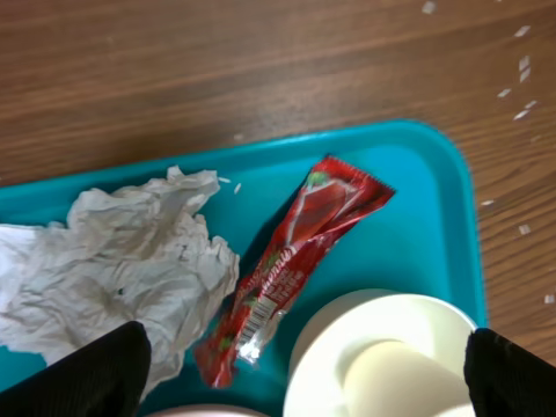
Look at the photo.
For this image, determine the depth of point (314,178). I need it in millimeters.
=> 211 mm, roughly.
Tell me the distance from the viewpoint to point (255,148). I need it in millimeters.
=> Point (255,148) sits about 206 mm away.
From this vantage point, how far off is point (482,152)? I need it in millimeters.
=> I'd say 237 mm.
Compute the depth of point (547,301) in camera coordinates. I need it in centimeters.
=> About 25.5 cm.
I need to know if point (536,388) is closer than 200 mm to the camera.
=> yes
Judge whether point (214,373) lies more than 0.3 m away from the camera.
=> no
